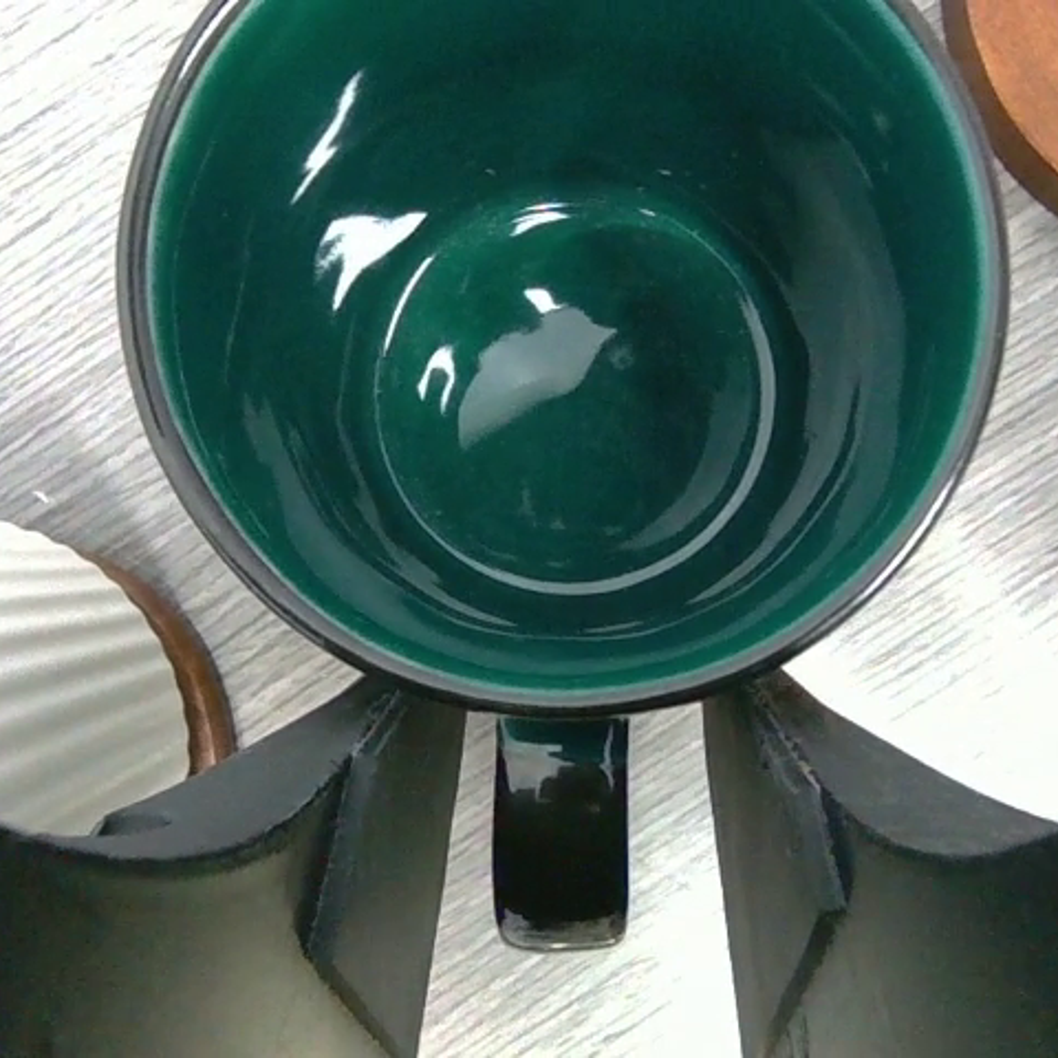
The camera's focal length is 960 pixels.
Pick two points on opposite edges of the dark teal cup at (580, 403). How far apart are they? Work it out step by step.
Physical size ≈ 8.7 cm
Edges: (139, 403), (988, 403)
Size in pixels = 988 - 139 = 849 px
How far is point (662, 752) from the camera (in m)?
0.185
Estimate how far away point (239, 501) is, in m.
0.099
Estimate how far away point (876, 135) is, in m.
0.109
